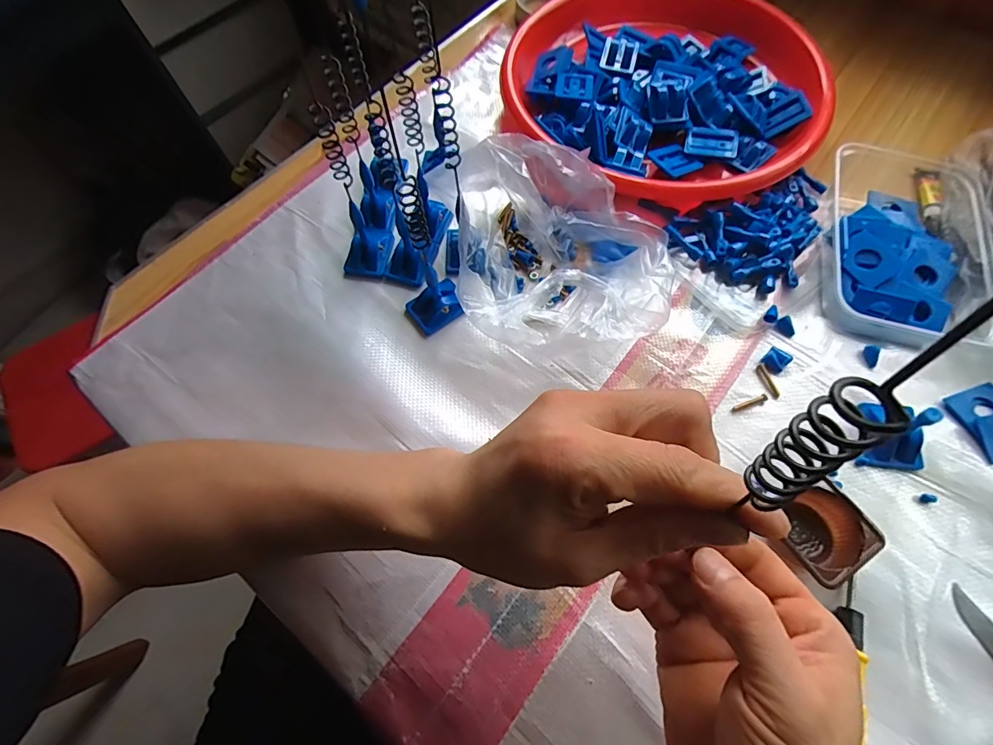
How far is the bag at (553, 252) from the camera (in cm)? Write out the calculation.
Opposite edges: (457, 277), (675, 276)
Actual span ≈ 17.0 cm
Span in the image = √((675 - 457)² + (277 - 276)²) = 218 px
Focal length ≈ 450 px
Depth = focal length · actual span / span in the image = 450 · 17.0 / 218 = 35.1 cm
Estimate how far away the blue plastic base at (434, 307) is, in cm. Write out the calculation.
Opposite edges: (408, 318), (455, 285)
Actual span ≈ 4.5 cm
Span in the image = √((455 - 408)² + (318 - 285)²) = 57 px
Depth = focal length · actual span / span in the image = 450 · 4.5 / 57 = 35.5 cm
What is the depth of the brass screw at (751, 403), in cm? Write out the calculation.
Opposite edges: (730, 411), (768, 397)
Actual span ≈ 2.9 cm
Span in the image = √((768 - 730)² + (411 - 397)²) = 40 px
Depth = focal length · actual span / span in the image = 450 · 2.9 / 40 = 32.6 cm
